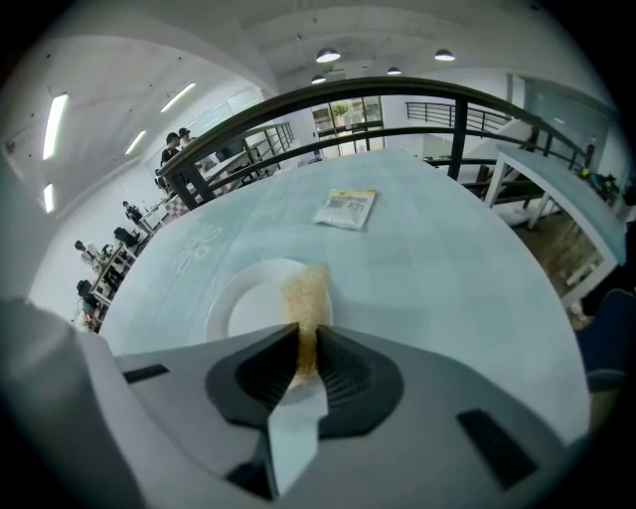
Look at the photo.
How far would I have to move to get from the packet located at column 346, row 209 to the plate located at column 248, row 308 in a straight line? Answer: about 20.6 cm
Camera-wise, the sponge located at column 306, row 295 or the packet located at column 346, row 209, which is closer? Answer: the sponge
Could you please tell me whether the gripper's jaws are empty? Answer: No, they are not.
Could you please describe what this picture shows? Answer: A gripper holds a tan, rough-textured item over a white plate on a table with a pale cloth, with a small packet further back and railings and people in the bright room beyond.
